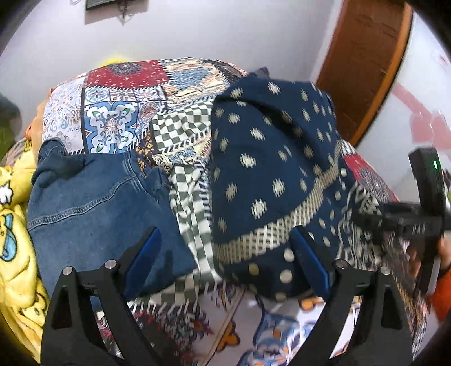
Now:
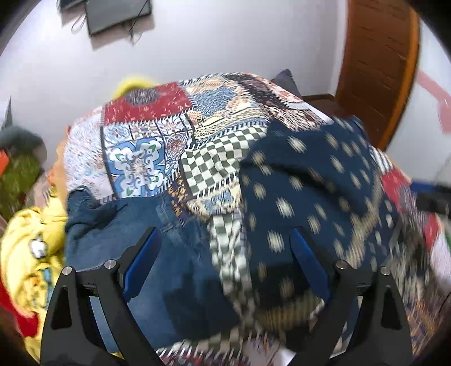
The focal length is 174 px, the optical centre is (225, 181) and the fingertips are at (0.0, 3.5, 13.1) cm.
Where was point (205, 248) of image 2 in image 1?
[164, 194]
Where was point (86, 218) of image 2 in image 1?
[55, 164]
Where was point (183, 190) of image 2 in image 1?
[150, 145]
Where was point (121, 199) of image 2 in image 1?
[90, 154]
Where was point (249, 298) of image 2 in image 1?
[206, 243]
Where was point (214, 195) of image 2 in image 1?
[178, 151]
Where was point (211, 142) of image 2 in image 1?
[181, 108]
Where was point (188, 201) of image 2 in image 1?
[154, 155]
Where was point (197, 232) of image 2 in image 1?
[158, 180]
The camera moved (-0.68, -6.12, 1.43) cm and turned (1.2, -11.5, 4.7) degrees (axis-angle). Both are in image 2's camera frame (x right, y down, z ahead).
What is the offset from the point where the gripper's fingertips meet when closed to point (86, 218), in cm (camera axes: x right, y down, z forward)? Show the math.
Match in image 1: (55, 164)
Lens distortion: too large to triangulate
Depth by eye: about 21.4 cm
Right of the camera: about -23.0 cm
Down from the camera: about 6.1 cm
From the fingertips = (right, down, depth) - fingertips = (-23.0, 6.1, 21.4) - (0.0, 3.5, 13.1) = (-23.0, 2.6, 8.3) cm
Between the fingers? no
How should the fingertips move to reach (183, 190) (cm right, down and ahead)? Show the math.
Match in image 1: (150, 145)
Lens distortion: small
Without the rotation = (150, 145) rotated by (-1.2, 11.5, -4.7) degrees = (186, 155)
Disparity in y = 155 - 190 = -35 px
Pixels from centre = 155 - 181 = -26 px
Depth = (focal length * move down - pixels from centre * move ahead) / disparity = (174 * (-6.12) - (-26) * 1.43) / (-35) = (-1064.88 - (-37.18)) / (-35) = -1027.7 / (-35) = 29.4 cm
Right of the camera: about -7.4 cm
Down from the camera: about 1.4 cm
From the fingertips = (right, down, depth) - fingertips = (-7.4, 1.4, 29.4) - (0.0, 3.5, 13.1) = (-7.4, -2.1, 16.3) cm
Between the fingers? no
